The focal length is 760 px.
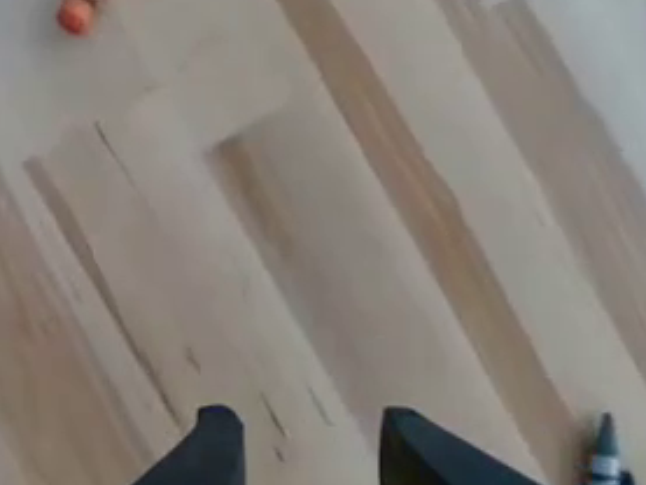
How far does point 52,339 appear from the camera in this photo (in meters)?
0.21

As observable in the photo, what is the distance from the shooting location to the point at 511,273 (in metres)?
0.24

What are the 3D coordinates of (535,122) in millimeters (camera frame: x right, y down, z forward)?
(66, -37, 249)

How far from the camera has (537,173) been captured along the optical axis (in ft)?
0.81

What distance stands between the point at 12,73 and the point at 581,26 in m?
0.18

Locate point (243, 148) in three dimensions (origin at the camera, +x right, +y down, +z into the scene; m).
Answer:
(-0.024, -0.028, 0.229)

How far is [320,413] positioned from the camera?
0.739 ft

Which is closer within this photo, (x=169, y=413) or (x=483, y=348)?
(x=169, y=413)

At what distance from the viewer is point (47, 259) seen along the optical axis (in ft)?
0.70

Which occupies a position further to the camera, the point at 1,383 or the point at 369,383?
the point at 369,383

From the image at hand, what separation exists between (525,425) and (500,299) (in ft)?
0.13

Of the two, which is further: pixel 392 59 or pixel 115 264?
pixel 392 59

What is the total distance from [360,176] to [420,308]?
0.147 feet

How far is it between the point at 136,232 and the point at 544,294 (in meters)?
0.13

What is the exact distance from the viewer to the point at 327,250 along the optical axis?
231 millimetres

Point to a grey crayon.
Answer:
(602,472)

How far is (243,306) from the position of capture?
22.4cm

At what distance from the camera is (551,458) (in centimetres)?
24.0
